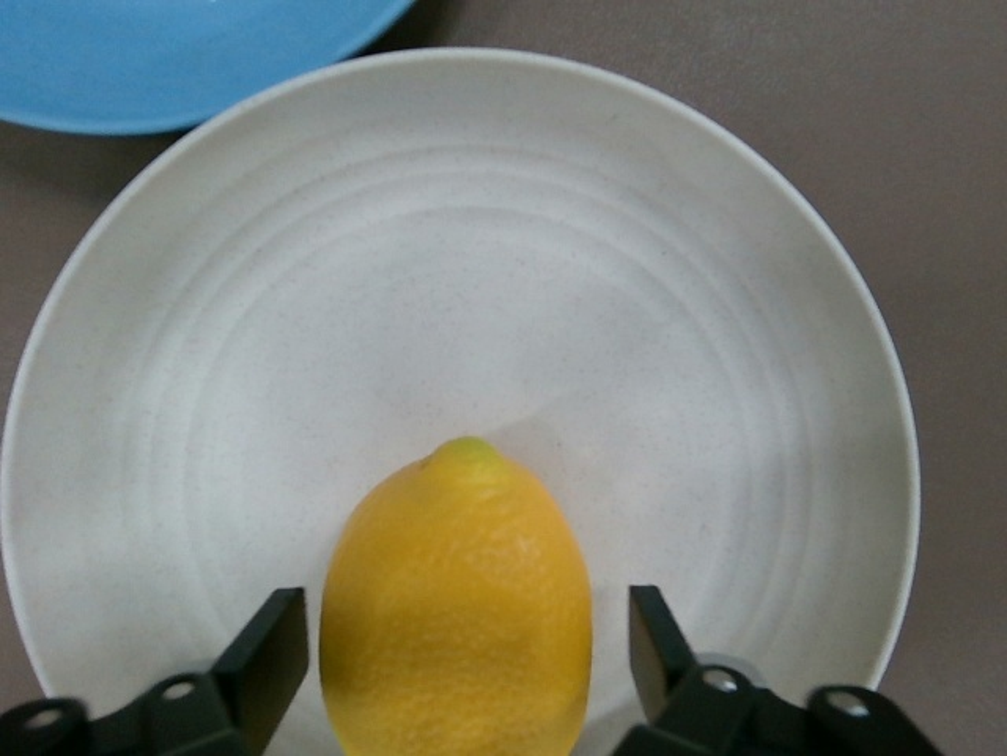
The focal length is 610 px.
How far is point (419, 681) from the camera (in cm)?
12.5
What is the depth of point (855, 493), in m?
0.16
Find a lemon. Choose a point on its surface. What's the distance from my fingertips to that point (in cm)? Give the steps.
Where the fingertips would meet: pixel (467, 602), depth ≈ 16.4 cm
Lemon: pixel (458, 605), depth ≈ 12.7 cm
Ahead = object depth - fingertip depth = 12.7 - 16.4 = -3.7 cm
Right of the fingertips ≈ 0.1 cm
Down from the fingertips ≈ -1.3 cm
Distance = √(ahead² + right² + down²) = √((-3.7)² + 0.1² + (-1.3)²) = 3.9 cm
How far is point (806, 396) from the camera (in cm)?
16.0
